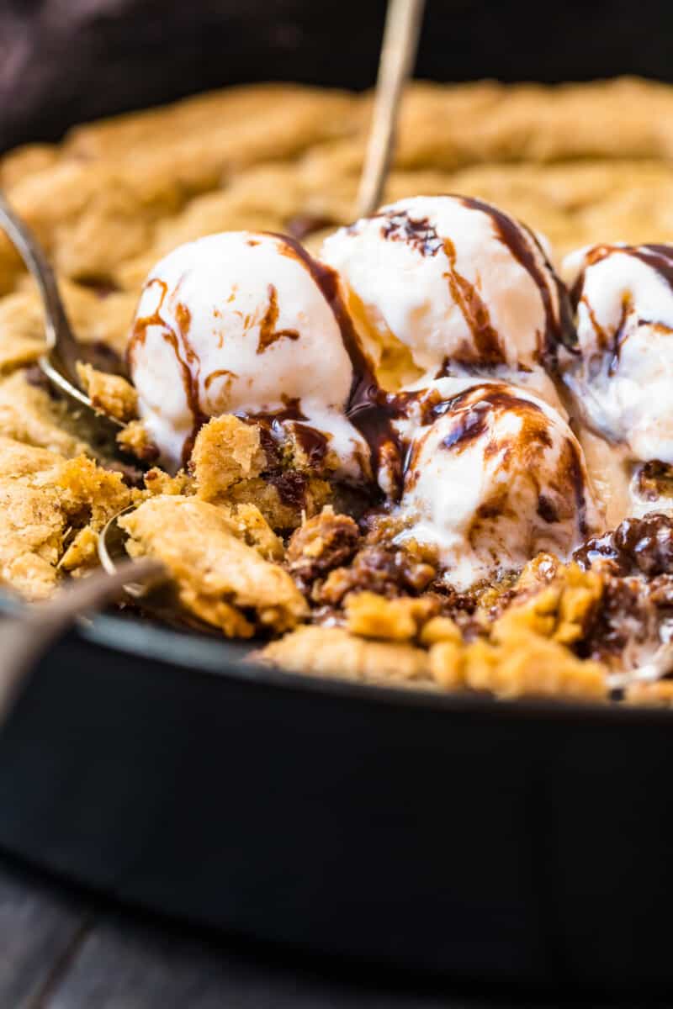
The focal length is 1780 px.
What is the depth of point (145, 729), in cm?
29.0
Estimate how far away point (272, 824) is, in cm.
29.5
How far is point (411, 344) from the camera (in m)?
0.374
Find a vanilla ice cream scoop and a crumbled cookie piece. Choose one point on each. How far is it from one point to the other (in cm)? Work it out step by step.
Vanilla ice cream scoop: at (452, 287), depth: about 36.9 cm
Crumbled cookie piece: at (214, 566), depth: about 31.9 cm
Difference in the image plane: about 7.3 cm
Depth difference = 36.9 - 31.9 = 5.0 cm
Straight-line distance = sqrt(difference in the image plane^2 + depth difference^2) = sqrt(7.3^2 + 5.0^2) = 8.8 cm
